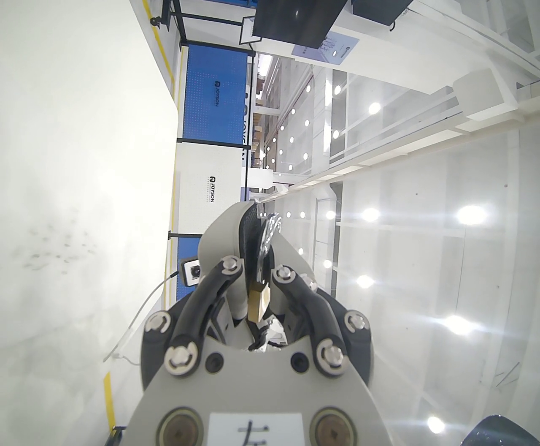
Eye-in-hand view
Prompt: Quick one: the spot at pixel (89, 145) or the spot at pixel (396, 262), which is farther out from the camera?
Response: My answer is the spot at pixel (396, 262).

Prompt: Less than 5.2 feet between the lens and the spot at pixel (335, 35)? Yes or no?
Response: no

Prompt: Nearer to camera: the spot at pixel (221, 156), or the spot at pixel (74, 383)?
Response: Looks like the spot at pixel (74, 383).

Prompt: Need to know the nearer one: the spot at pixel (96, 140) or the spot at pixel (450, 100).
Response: It looks like the spot at pixel (96, 140) is nearer.

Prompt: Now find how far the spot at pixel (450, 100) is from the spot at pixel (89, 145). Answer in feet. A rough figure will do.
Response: ~22 feet

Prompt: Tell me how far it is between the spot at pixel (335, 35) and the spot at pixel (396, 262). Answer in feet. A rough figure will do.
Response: 21 feet or so.

